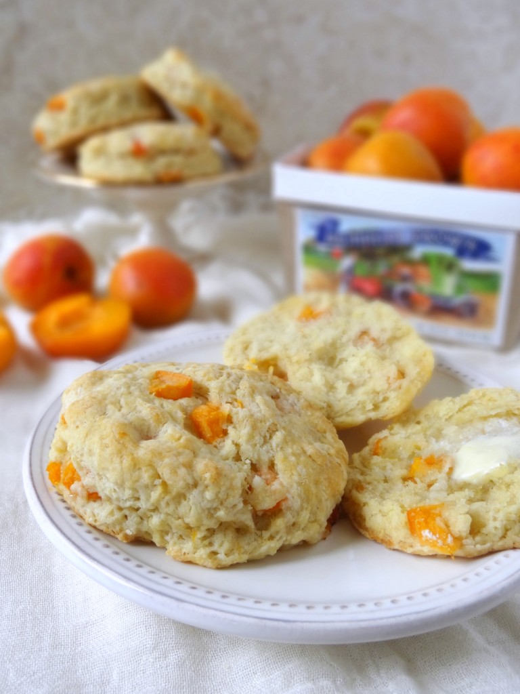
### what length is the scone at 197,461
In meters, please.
I'd put the scone at 197,461 at 0.08 m.

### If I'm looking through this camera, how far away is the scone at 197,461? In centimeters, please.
Maybe 31 cm.

